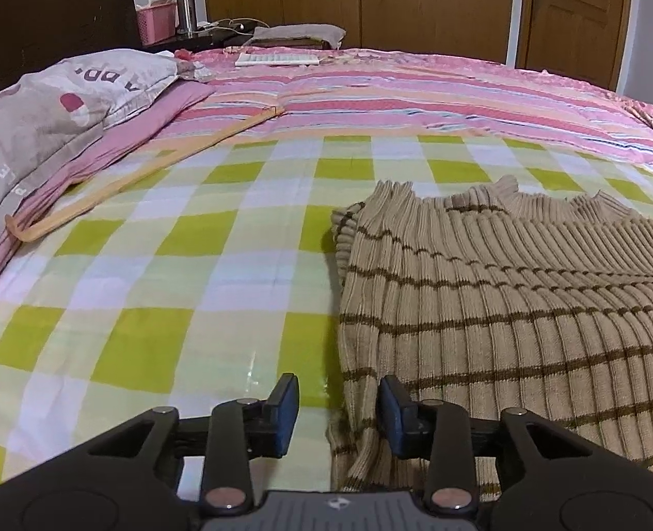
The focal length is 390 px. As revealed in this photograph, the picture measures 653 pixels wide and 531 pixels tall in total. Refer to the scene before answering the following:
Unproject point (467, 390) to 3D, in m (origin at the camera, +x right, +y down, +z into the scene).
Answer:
(0.061, 0.054, 0.154)

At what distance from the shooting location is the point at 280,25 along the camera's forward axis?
5.973 ft

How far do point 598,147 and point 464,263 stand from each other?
0.47 meters

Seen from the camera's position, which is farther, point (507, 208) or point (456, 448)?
point (507, 208)

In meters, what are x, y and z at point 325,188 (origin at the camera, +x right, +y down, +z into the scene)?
(-0.001, -0.068, 0.338)

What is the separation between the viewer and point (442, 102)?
590mm

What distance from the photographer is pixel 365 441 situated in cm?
13.5

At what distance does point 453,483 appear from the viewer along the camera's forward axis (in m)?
0.06

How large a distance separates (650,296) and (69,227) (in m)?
0.48

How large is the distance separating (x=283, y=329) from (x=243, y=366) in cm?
3.1

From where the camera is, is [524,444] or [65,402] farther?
[65,402]

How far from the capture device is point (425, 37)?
1.81 m

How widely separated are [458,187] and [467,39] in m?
1.99

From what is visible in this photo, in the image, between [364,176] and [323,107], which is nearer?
[364,176]

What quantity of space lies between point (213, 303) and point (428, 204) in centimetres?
16.9

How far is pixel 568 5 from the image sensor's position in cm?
186.1

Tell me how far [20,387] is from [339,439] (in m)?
0.21

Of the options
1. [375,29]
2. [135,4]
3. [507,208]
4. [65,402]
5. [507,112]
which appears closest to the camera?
[65,402]

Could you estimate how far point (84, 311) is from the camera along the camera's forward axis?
230mm

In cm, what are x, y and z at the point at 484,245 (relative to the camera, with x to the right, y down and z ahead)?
(10.6, -1.5, 24.5)

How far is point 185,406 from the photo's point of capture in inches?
6.97

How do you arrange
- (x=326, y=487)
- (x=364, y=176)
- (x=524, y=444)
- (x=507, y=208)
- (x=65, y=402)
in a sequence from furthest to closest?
(x=364, y=176) → (x=507, y=208) → (x=65, y=402) → (x=326, y=487) → (x=524, y=444)

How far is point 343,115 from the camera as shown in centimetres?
53.6
